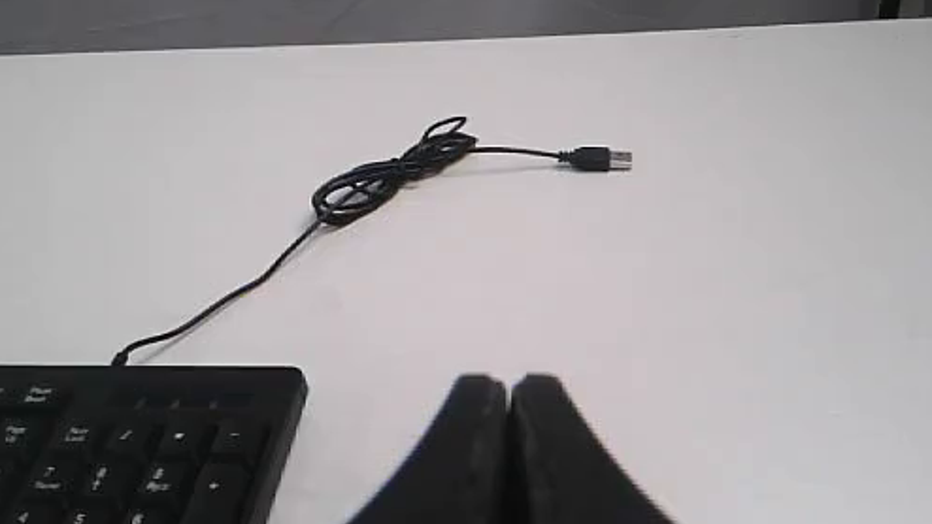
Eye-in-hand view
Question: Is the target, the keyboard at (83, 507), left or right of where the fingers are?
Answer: left

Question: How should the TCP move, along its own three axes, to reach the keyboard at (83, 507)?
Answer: 135 millimetres to the left, 119 millimetres down and 158 millimetres forward

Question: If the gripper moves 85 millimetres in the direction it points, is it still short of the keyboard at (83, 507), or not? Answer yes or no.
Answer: yes

